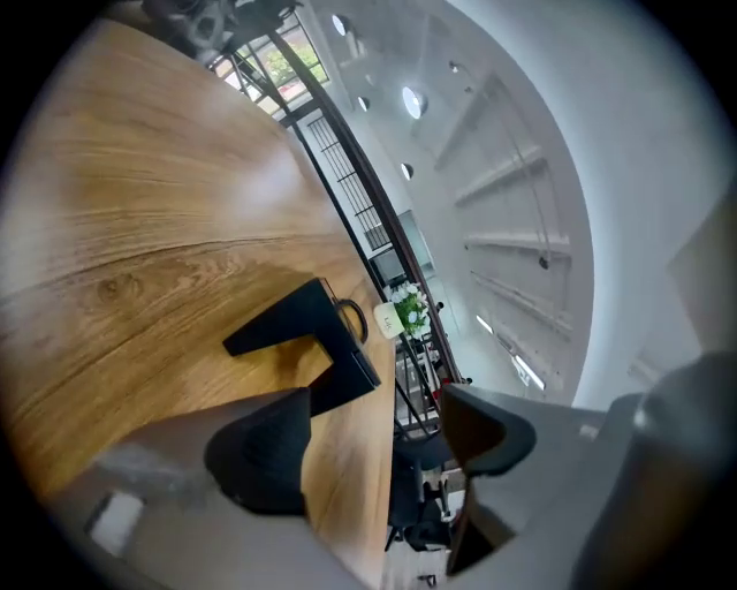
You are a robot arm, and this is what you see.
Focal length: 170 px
Tell me the distance from the camera to the point at column 287, row 342. Round it.
approximately 0.2 m

How far back from the telephone at column 305, row 332 is the point at column 509, row 165 along the optical axis? Round it.
approximately 2.1 m

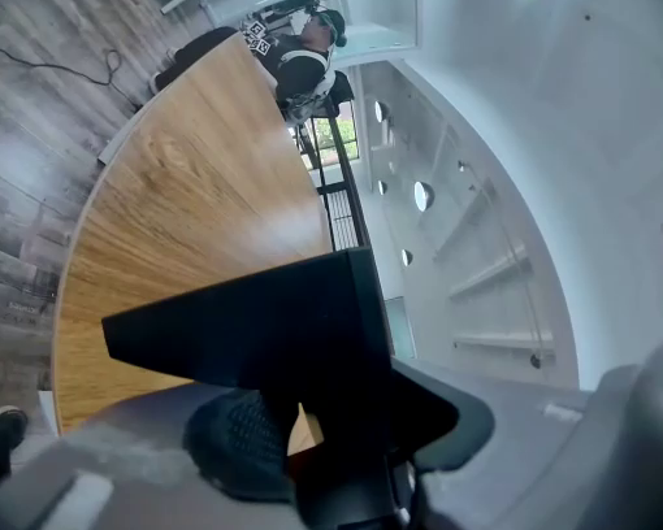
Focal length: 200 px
Tell me the distance from the camera to the point at column 502, row 255. Round it.
approximately 3.1 m

How far back from the point at column 273, row 113 is the point at column 488, row 256 along the optical axis? Round it.
approximately 3.0 m

